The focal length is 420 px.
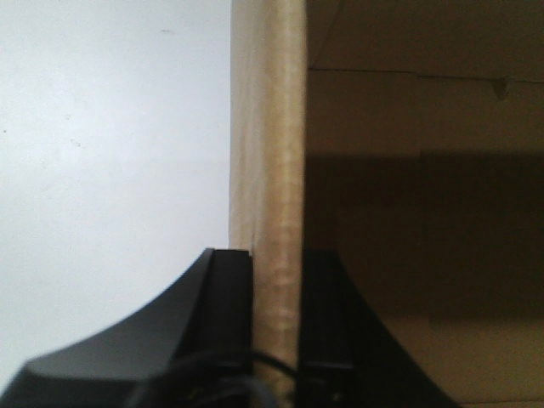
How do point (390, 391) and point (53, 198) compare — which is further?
point (53, 198)

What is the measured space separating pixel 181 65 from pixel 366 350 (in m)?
0.409

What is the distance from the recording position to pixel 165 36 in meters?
0.448

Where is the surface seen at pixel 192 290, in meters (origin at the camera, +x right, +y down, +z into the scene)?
(-0.015, 0.023, 0.090)

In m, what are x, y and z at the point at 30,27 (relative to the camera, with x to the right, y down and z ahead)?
(-0.237, -0.159, 0.434)

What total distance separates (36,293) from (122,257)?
7.5cm

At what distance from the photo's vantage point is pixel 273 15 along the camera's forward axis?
96 mm

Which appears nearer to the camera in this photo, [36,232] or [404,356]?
[404,356]

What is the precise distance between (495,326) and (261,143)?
325 millimetres

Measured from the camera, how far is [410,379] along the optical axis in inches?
2.72

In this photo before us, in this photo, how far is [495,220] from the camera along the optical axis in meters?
0.357

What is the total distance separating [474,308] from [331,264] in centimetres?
29.1

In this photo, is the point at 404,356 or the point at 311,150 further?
the point at 311,150

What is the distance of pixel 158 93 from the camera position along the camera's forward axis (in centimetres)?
43.0

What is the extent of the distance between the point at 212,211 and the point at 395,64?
8.12 inches

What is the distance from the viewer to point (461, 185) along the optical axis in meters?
0.357

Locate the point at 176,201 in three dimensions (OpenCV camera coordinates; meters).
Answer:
(-0.080, 0.018, 0.396)

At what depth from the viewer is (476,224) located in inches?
13.91

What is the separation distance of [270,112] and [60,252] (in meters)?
0.348

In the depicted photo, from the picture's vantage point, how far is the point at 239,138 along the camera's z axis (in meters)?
0.207

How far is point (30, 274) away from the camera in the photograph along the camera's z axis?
363 millimetres
